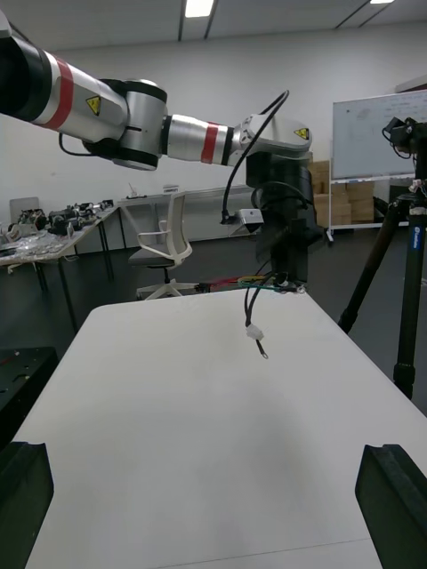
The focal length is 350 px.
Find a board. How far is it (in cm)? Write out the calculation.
Location: (358, 143)
Opposite edges: (379, 97), (379, 176)
Apparent size = 176 − 97 = 79 px
Real size ≈ 91.6 cm
Depth = focal length × real size / apparent size = 350 × 91.6 / 79 = 405.8 cm
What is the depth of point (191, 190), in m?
4.889
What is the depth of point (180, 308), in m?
1.120
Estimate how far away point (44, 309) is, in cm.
320.9
